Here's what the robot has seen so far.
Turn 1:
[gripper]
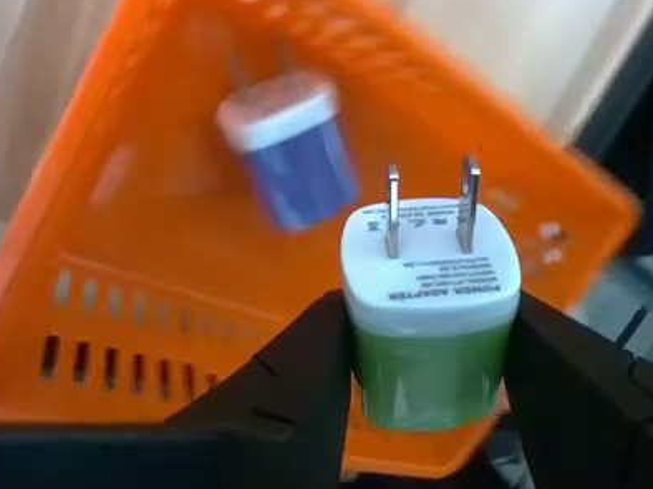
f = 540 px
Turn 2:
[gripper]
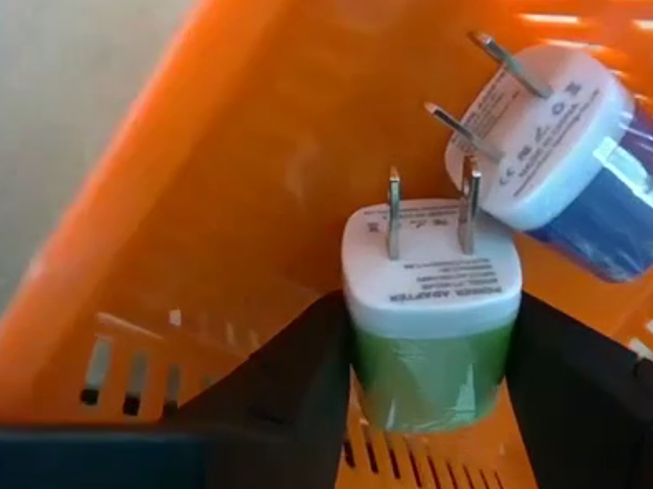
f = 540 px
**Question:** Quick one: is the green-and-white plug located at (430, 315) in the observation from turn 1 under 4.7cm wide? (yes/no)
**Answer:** Yes

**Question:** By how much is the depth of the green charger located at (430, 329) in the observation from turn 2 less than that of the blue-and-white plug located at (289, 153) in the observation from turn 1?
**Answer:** 5.3cm

